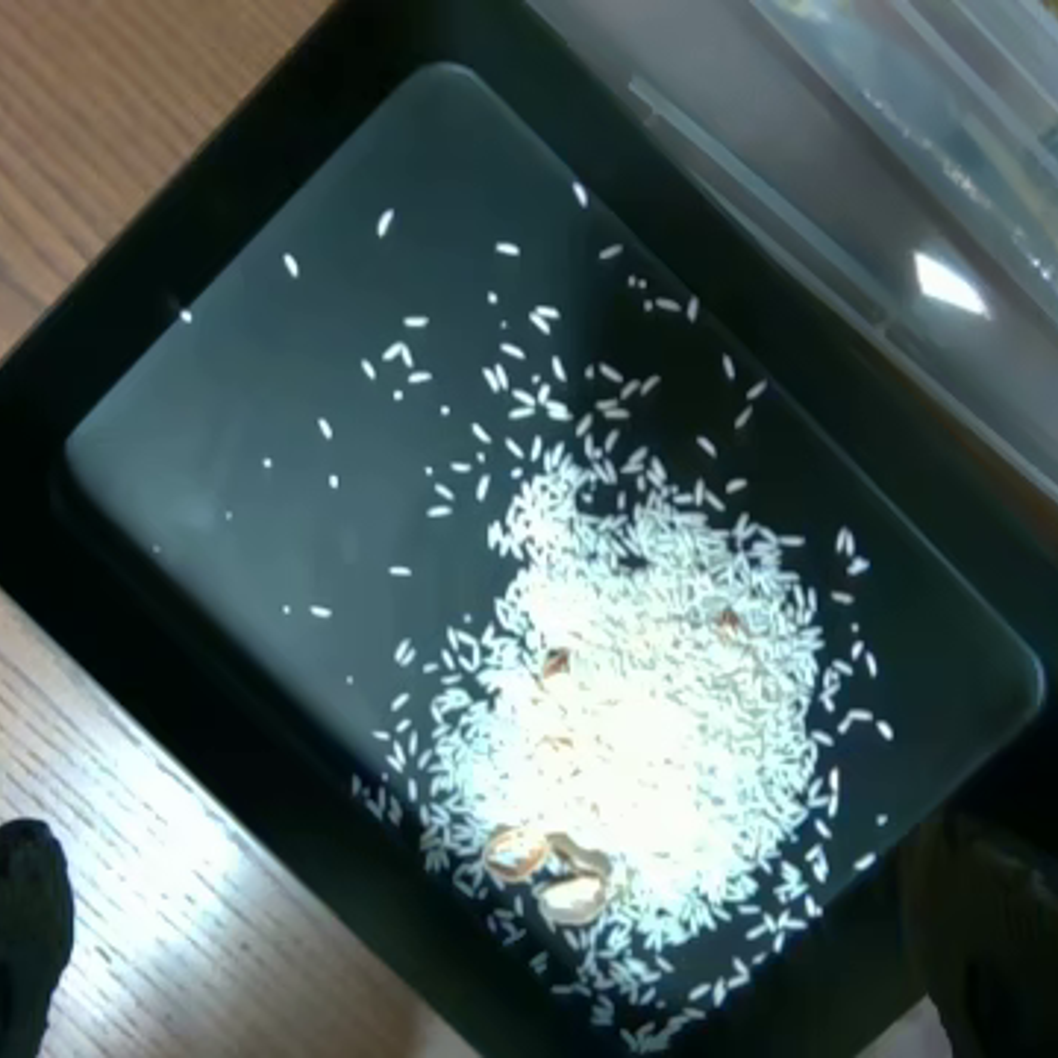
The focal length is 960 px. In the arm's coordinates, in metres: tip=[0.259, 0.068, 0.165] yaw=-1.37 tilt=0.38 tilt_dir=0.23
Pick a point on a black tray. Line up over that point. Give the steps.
Black tray: pixel (57, 539)
Going straight down, the gripper lands at: (481, 605)
Gap right in the picture ~ -0.120 m
Gap up in the picture ~ 0.017 m
Picture right, in the arm's axes = (cos(yaw), sin(yaw)) = (cos(-1.37), sin(-1.37)) = (0.199, -0.980)
Picture up, in the arm's axes = (-sin(yaw), cos(yaw)) = (0.980, 0.199)
Move = gap right * picture right + gap up * picture up = -0.120 * (0.199, -0.980) + 0.017 * (0.980, 0.199) = (-0.007, 0.121) m
Target = tip + move = (0.259, 0.068) + (-0.007, 0.121) = (0.252, 0.189) m
Distance to move = sqrt((-0.007)**2 + 0.121**2) = 0.121 m
Lined up before moving (within 0.02 m)? 0.121 >= 0.02, so no
